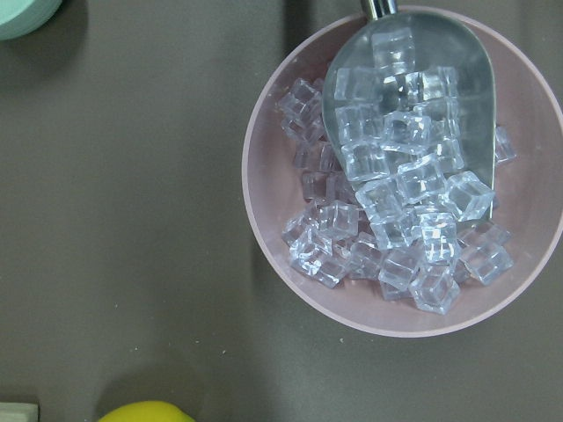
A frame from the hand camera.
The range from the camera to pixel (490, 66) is 22.5 cm.
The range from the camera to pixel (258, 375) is 34.0 cm.
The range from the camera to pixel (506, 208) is 29.1 cm.
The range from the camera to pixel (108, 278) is 34.2 cm.
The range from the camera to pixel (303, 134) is 28.7 cm.
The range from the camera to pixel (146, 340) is 34.1 cm.
